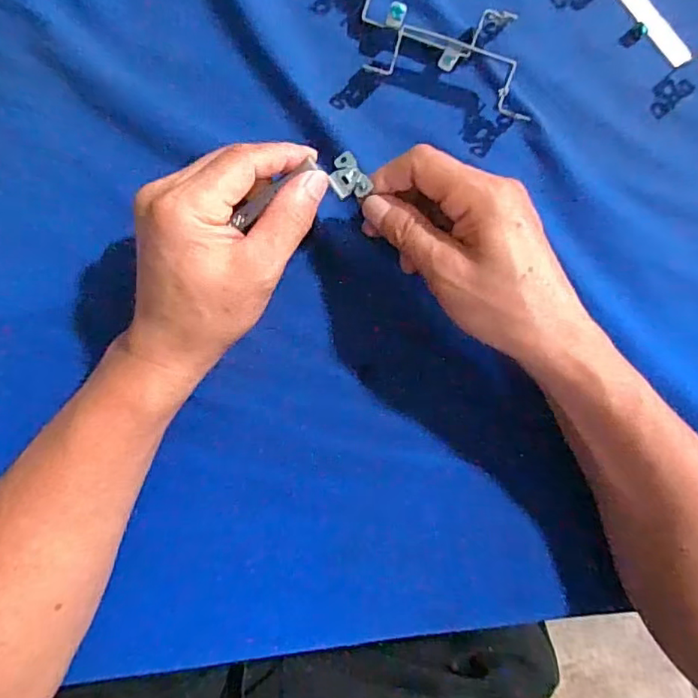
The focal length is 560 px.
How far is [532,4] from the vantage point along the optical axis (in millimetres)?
341

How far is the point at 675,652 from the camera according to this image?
0.342 metres

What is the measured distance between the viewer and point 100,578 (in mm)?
315

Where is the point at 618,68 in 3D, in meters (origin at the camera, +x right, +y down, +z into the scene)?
(0.173, -0.184, 0.348)

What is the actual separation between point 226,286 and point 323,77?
0.160m

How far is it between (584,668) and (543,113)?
94.6cm

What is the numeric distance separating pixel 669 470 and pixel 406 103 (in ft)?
0.838

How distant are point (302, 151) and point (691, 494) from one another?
0.870 feet

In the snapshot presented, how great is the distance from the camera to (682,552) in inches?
12.15

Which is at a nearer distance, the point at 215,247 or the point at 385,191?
the point at 215,247

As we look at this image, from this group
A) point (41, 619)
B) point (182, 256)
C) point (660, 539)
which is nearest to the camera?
point (182, 256)

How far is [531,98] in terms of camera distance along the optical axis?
0.344 meters

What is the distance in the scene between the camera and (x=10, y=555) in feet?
0.901

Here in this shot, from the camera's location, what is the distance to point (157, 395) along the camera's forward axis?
0.287m

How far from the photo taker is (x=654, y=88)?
0.350 m

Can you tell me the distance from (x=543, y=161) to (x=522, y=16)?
0.313 ft

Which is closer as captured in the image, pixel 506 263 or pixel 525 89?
pixel 506 263

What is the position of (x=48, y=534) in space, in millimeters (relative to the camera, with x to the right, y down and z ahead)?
(-146, 87, 281)

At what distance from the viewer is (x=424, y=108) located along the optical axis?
345 millimetres

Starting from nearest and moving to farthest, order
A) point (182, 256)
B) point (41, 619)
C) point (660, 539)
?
1. point (182, 256)
2. point (41, 619)
3. point (660, 539)

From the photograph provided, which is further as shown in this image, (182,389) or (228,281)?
(182,389)

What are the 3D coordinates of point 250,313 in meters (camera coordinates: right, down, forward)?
(-0.050, -0.020, 0.282)

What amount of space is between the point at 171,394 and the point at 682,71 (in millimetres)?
371
